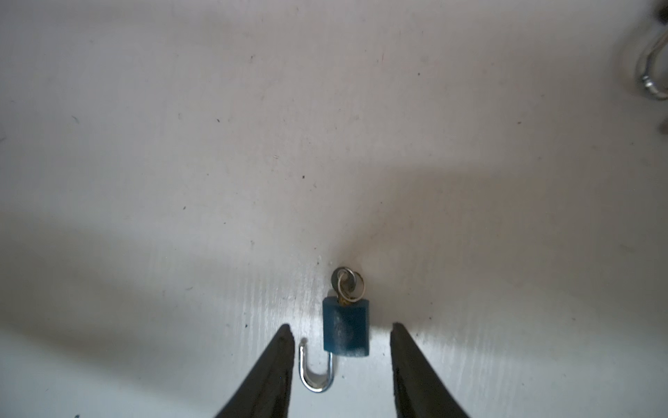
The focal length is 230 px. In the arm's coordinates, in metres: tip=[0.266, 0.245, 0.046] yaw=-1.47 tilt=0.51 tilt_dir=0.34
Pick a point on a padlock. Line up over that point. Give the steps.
Padlock: at (344, 309)
Going straight down, the gripper lands at: (346, 310)
Offset right in the picture ~ -0.001 m
Offset up in the picture ~ 0.000 m
Picture right, in the arm's axes = (cos(yaw), sin(yaw)) = (cos(-1.47), sin(-1.47)) = (0.101, -0.995)
Picture up, in the arm's axes = (-sin(yaw), cos(yaw)) = (0.995, 0.101)
Move = offset right * picture right + offset up * picture up = -0.001 * (0.101, -0.995) + 0.000 * (0.995, 0.101) = (0.000, 0.001) m
Goal = tip + move = (0.266, 0.245) + (0.000, 0.001) = (0.266, 0.246) m
Length of the move = sqrt(0.000**2 + 0.001**2) = 0.001 m
Lined up before the move (within 0.02 m)? 0.001 < 0.02, so yes
